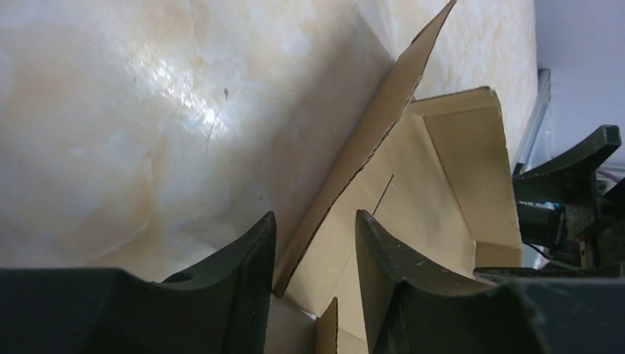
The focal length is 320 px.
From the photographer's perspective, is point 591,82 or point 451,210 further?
point 591,82

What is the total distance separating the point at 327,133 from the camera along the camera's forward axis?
192 millimetres

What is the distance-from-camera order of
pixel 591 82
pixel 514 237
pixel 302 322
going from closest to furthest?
pixel 302 322, pixel 514 237, pixel 591 82

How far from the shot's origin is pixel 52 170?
0.331 feet

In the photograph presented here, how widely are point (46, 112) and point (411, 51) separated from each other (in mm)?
195

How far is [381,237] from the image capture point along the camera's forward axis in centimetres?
10.6

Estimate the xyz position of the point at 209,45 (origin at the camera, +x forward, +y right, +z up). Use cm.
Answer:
(13.1, -4.5, 5.5)

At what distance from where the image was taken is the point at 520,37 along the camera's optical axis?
453 millimetres

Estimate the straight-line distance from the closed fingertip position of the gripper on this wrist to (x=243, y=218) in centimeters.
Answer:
3.8

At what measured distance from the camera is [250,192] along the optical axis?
0.159 m

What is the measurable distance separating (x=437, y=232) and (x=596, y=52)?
49.7cm

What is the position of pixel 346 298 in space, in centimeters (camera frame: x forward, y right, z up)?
(23.8, 2.2, -9.1)

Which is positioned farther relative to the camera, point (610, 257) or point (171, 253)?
point (610, 257)

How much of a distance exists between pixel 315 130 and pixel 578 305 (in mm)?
160

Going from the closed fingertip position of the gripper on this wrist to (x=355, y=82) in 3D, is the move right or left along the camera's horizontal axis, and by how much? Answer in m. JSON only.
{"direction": "right", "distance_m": 0.024}

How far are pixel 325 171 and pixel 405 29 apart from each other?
0.128 m

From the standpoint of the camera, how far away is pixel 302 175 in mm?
183

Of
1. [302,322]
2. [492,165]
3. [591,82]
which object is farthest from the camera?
[591,82]

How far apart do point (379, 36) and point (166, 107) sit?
0.497 feet

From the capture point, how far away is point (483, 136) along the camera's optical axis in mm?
266

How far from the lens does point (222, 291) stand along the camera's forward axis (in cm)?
6.1

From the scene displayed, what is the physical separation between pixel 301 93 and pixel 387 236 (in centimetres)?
9.6

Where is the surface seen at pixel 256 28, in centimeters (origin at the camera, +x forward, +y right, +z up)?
(14.6, -2.8, 6.8)

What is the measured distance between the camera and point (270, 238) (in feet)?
0.354

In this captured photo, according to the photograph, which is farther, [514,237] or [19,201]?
[514,237]

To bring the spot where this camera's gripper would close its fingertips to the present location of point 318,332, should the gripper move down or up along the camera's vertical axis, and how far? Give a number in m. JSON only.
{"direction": "down", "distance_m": 0.085}

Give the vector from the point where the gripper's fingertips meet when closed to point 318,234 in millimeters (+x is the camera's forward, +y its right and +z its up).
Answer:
(52, 0, -17)
